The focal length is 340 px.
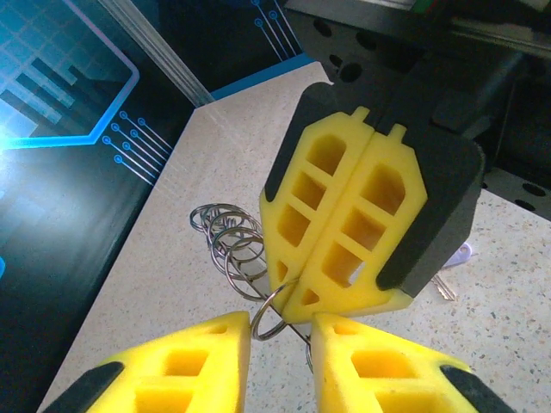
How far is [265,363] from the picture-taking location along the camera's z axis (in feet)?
1.14

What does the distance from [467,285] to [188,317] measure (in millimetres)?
332

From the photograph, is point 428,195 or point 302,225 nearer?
point 428,195

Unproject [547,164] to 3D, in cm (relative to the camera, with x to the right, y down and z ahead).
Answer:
(7.5, -1.1, 9.2)

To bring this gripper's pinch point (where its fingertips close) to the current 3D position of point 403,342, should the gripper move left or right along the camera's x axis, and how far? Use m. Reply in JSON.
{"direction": "right", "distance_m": 0.026}

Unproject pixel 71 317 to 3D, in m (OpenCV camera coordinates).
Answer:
(-0.358, 0.194, 0.580)

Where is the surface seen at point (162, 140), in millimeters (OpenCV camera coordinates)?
(-265, -153, 783)

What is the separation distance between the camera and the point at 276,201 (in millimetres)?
102

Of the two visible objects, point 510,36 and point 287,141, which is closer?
point 510,36

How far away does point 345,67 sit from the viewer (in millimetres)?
92

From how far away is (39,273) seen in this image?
550mm

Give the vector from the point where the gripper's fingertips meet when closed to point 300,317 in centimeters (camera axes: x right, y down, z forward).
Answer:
(0.6, -0.2, 0.5)

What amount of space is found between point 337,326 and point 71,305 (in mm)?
643

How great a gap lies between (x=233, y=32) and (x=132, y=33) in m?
0.23

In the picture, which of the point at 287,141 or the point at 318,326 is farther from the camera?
the point at 287,141

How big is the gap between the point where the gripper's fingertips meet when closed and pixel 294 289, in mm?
12

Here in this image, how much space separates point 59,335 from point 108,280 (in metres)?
0.11

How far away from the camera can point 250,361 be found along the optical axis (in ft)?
1.18

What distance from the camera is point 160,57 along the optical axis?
30.95 inches

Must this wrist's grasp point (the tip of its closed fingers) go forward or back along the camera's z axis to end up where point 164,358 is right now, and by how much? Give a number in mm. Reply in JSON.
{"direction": "back", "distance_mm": 24}

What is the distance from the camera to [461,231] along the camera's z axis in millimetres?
89

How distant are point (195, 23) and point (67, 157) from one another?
15.17 inches

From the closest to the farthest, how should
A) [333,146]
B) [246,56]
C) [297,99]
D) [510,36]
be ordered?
[510,36] → [333,146] → [297,99] → [246,56]

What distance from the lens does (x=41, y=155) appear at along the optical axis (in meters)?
0.58

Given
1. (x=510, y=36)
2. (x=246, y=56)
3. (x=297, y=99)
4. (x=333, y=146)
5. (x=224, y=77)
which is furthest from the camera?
(x=224, y=77)

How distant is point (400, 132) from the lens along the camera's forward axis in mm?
78

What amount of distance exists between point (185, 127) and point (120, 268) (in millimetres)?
374
